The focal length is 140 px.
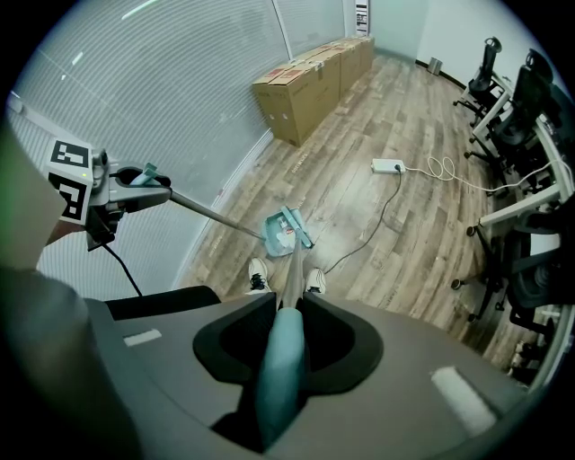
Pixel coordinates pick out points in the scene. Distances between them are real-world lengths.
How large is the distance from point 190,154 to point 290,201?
62.1 cm

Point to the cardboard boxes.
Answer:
(311,80)

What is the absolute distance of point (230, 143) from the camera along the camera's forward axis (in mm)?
736

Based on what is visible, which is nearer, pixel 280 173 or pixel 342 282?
pixel 342 282

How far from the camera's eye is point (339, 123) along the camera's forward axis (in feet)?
2.884

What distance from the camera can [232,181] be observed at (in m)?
0.903

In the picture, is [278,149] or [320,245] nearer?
[320,245]

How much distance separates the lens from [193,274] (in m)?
0.871

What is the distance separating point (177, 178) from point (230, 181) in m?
0.374

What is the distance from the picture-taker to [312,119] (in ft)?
2.600

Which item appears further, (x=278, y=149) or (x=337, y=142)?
(x=278, y=149)

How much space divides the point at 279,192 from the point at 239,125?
51.1 cm

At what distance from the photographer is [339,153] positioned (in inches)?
32.39

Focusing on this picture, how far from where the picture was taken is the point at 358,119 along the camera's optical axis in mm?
854

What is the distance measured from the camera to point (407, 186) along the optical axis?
0.680m

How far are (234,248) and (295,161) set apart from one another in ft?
2.340

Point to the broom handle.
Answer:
(283, 350)

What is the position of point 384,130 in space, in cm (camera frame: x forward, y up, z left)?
(78.7, 75.1, -74.1)

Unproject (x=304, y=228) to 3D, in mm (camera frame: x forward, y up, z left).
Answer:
(763, -6, -84)
